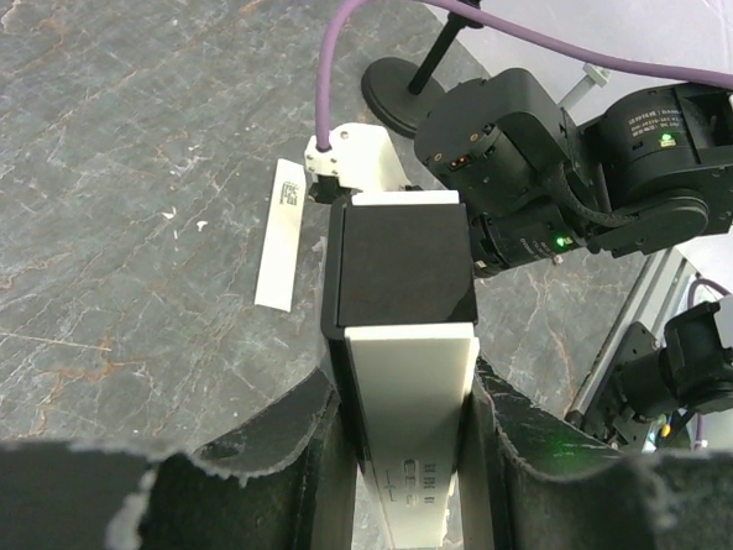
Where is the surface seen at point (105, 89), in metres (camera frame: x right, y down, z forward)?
(-0.215, -0.154, 0.462)

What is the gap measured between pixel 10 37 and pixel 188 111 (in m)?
0.14

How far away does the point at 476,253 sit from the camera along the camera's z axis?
0.33 meters

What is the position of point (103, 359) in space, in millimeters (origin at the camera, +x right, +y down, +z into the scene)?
(-171, 55, 364)

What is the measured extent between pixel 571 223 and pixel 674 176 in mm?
59

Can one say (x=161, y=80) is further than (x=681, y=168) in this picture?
Yes

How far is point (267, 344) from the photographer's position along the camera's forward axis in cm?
41.7

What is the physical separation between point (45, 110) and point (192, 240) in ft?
0.48

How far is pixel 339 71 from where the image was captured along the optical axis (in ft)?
1.99

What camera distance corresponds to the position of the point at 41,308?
1.191 feet

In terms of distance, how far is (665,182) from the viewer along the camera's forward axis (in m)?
0.26

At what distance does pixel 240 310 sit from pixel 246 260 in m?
0.05

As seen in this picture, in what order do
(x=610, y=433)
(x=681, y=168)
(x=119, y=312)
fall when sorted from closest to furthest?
1. (x=681, y=168)
2. (x=119, y=312)
3. (x=610, y=433)

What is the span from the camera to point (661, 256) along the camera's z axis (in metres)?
0.73

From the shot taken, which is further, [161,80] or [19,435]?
[161,80]

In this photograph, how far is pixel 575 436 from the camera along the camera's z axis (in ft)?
0.25

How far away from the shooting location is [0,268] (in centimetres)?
36.4

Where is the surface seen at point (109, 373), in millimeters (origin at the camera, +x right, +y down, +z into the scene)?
(-166, 65, 361)

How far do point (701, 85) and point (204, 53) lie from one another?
43.7 centimetres

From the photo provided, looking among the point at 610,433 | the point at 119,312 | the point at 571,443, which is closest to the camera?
the point at 571,443

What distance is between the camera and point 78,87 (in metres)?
0.45

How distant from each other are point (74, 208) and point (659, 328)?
0.64 metres

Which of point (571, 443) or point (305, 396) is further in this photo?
point (305, 396)
